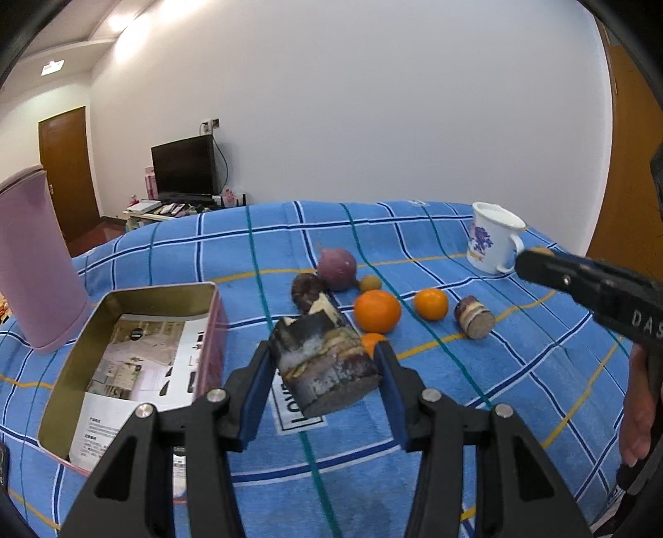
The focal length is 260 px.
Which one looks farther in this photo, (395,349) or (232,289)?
(232,289)

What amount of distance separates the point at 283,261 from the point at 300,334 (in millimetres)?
249

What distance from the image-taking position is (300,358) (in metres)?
0.09

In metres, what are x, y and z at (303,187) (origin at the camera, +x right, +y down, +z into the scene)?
(-0.132, -0.575, 1.444)

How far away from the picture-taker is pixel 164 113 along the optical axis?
1.48 meters

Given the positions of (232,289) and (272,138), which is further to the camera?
(272,138)

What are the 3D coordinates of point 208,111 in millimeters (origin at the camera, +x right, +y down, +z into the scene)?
(-837, -1234, 1361)

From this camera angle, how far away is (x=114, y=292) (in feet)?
0.70

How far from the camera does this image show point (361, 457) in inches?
5.66

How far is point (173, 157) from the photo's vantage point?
1504 millimetres

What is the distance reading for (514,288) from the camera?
324mm

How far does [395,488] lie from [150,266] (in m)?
0.38

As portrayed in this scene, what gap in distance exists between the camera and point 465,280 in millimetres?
327

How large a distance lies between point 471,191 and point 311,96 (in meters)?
1.00

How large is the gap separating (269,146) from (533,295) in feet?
5.02

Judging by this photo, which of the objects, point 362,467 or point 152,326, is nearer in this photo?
point 362,467

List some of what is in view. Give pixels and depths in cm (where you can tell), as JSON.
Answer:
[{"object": "blue checked cloth", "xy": [517, 372], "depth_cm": 19.3}, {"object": "white mug", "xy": [492, 238], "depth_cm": 32.5}, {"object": "pink canister", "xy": [35, 260]}, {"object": "purple round fruit", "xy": [337, 268], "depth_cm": 28.2}, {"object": "open tin", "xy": [137, 306], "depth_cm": 23.3}, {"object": "small brown fruit", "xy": [370, 284]}]

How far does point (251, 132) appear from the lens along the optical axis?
4.459 feet
